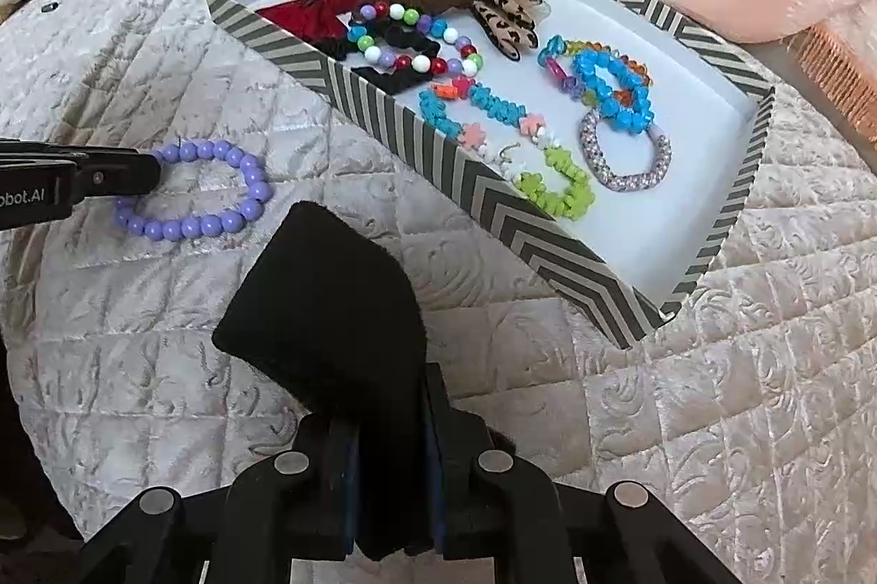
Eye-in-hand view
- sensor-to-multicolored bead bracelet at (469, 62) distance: 0.217 m
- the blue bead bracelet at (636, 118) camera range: 0.193 m
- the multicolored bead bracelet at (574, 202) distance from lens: 0.178 m
